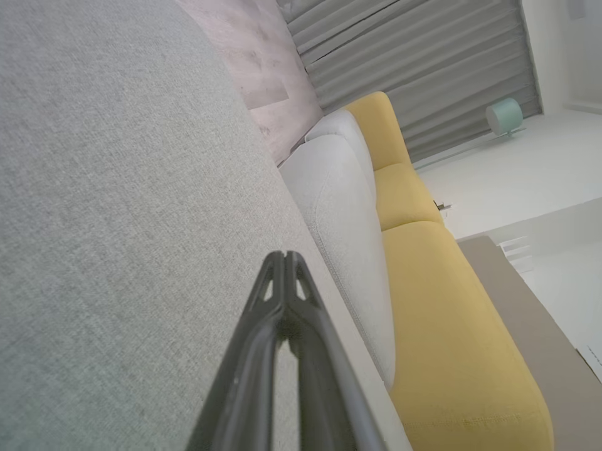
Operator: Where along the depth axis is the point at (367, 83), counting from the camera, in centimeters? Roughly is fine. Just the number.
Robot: 330
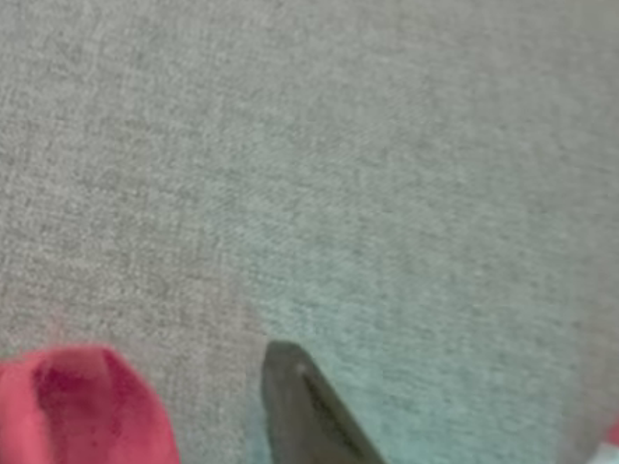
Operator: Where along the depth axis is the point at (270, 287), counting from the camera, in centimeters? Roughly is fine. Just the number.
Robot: 12
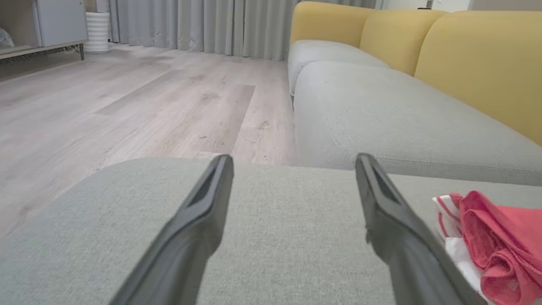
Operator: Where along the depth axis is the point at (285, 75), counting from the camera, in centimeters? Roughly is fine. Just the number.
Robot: 273
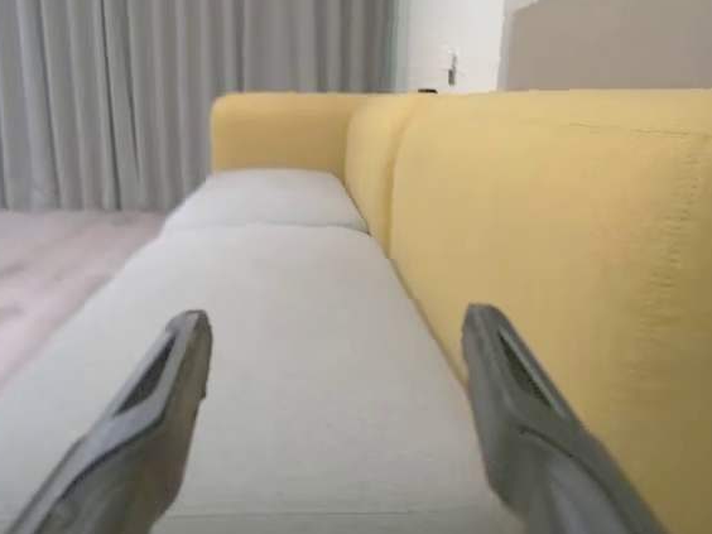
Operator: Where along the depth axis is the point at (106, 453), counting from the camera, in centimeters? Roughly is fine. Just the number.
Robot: 8
